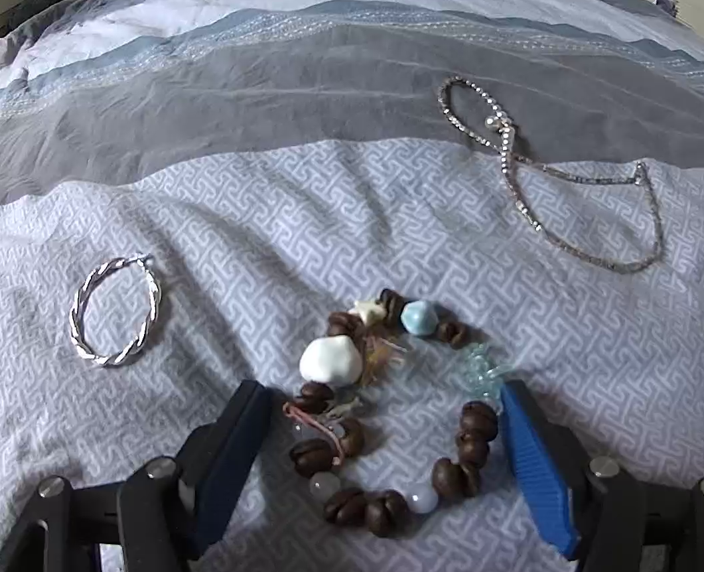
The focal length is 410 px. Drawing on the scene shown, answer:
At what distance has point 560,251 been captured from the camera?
13.3 cm

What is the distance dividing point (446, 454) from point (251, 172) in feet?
0.419

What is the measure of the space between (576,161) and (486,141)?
46 millimetres

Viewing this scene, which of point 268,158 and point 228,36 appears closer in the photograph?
point 268,158

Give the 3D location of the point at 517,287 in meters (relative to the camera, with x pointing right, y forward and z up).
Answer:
(0.052, 0.122, -0.001)

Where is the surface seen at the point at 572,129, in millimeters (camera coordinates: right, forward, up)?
(116, 182, 84)

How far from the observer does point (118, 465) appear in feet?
0.295

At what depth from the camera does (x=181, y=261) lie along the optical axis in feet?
0.428

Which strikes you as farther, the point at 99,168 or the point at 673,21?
the point at 673,21

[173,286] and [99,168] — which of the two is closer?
[173,286]

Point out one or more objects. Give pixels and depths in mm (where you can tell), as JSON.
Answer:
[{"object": "brown bead bracelet", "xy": [389, 417]}, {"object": "striped quilt", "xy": [257, 204], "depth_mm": 148}]

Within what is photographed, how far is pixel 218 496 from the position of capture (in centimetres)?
7.2

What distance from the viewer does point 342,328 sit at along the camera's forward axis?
11.2cm

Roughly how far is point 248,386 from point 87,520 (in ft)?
0.176

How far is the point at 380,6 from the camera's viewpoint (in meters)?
0.312

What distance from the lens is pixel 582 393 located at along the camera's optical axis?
0.328 ft

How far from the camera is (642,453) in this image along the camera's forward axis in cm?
8.6

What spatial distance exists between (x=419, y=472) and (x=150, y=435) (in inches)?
2.79
